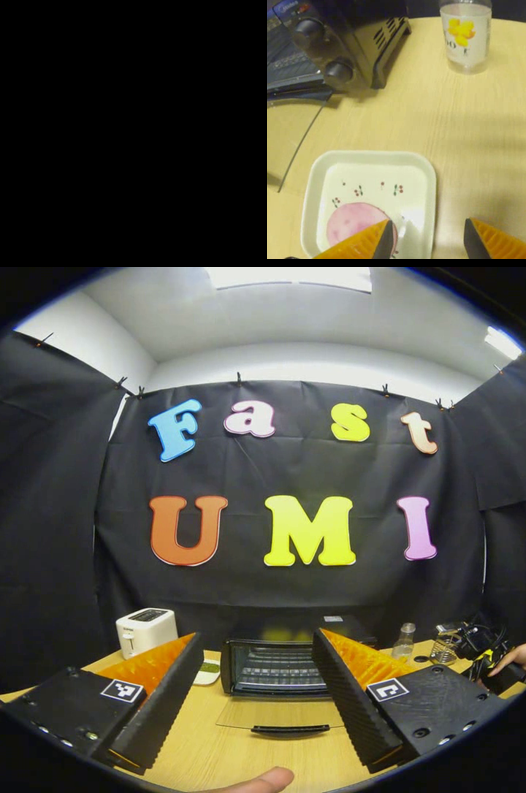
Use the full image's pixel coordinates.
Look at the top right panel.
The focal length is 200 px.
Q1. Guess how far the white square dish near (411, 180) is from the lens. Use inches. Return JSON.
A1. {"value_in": 7.6}

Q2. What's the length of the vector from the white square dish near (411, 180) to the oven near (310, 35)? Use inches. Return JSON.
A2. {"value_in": 8.0}

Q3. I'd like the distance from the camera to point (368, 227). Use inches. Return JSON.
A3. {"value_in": 5.0}

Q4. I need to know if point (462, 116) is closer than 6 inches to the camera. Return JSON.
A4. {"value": false}

